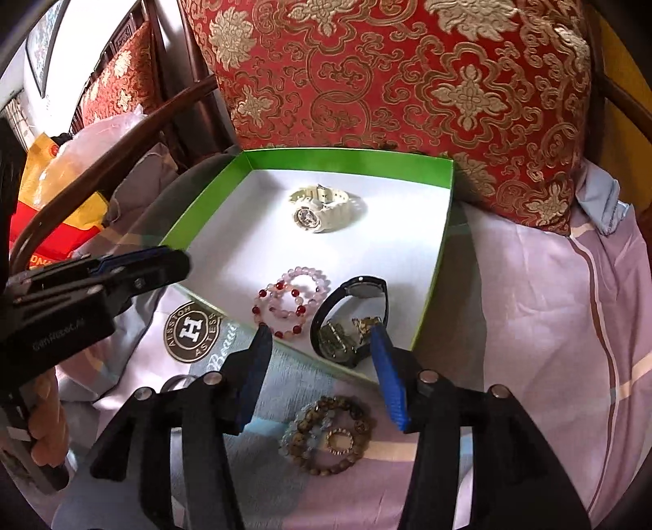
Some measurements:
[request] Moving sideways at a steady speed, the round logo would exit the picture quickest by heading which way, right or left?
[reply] left
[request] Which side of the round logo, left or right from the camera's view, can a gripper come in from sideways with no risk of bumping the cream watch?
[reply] left
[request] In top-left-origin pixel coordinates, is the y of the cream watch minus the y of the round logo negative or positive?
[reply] negative
